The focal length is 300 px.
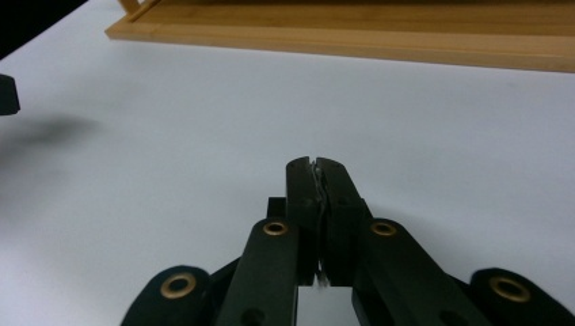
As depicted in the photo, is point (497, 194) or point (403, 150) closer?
point (497, 194)

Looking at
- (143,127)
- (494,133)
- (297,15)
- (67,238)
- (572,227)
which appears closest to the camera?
(572,227)

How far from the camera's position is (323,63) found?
0.728 ft

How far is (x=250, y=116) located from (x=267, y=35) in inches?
3.44

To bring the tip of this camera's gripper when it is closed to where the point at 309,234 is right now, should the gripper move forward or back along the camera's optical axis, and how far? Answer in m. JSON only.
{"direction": "back", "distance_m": 0.037}

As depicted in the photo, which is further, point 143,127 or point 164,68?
point 164,68

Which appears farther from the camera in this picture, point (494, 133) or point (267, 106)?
point (267, 106)

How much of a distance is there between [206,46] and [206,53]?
0.49 inches

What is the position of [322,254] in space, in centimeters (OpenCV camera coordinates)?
(0.9, 2.4, 7.7)

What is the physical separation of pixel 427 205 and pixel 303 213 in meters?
0.088

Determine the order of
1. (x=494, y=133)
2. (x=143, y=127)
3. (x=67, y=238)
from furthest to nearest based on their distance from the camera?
(x=143, y=127) > (x=67, y=238) > (x=494, y=133)

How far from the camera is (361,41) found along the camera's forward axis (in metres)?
0.214

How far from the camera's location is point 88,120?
0.819 feet

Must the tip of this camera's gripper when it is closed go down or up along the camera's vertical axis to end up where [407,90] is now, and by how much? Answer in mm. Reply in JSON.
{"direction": "up", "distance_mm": 52}

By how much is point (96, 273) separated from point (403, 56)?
0.229 m

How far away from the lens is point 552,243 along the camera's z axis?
11.6cm

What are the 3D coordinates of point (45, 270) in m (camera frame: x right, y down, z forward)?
(-0.137, 0.061, 0.166)

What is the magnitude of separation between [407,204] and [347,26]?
6.32 inches

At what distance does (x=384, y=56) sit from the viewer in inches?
8.17

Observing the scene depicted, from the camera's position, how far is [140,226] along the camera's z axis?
0.170 meters

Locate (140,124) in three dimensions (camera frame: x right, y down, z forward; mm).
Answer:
(-114, -30, 229)

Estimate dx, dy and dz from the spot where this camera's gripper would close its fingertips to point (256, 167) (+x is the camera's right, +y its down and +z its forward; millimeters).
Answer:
(-27, -4, 64)

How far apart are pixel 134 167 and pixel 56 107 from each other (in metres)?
0.146

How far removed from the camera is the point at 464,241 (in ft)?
0.409

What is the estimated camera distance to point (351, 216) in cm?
7.3

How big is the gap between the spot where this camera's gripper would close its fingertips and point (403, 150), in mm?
73

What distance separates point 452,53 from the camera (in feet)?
0.611
